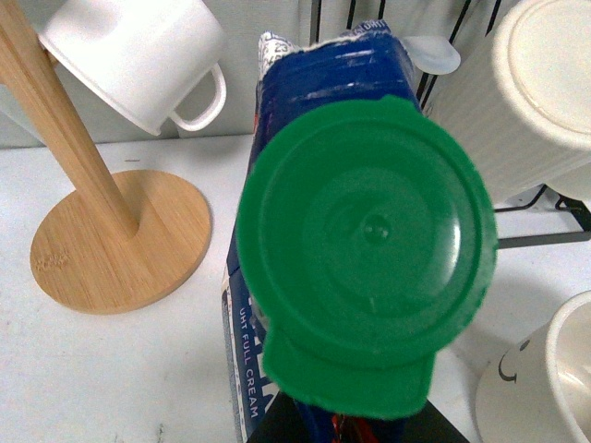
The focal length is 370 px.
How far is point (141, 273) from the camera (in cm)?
25.1
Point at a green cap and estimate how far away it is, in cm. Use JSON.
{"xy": [365, 253], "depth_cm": 5.5}
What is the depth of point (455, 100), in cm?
18.5
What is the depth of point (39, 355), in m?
0.229
